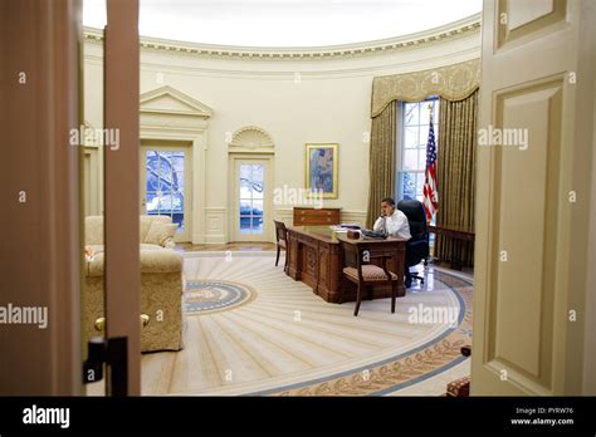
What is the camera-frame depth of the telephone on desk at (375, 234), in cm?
548.2
